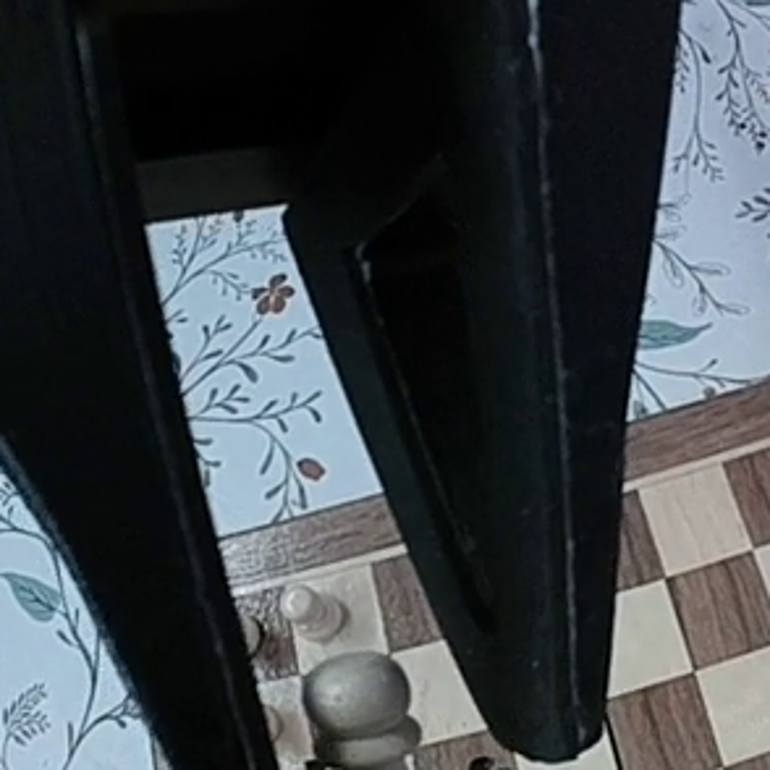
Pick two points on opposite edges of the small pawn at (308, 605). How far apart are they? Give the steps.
Physical size ≈ 2.1 cm
Edge pixels: (290, 587), (336, 633)
Size in pixels = √((336 - 290)² + (633 - 587)²) = 65 px
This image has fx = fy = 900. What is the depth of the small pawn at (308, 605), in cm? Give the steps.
Distance = focal length × physical size / size in pixels = 900 × 2.1 / 65 = 29.1 cm
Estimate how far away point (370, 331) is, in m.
0.104
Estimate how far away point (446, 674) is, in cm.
25.9
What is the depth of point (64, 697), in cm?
30.3
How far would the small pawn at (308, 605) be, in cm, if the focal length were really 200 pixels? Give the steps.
Distance = focal length × physical size / size in pixels = 200 × 2.1 / 65 = 6.5 cm
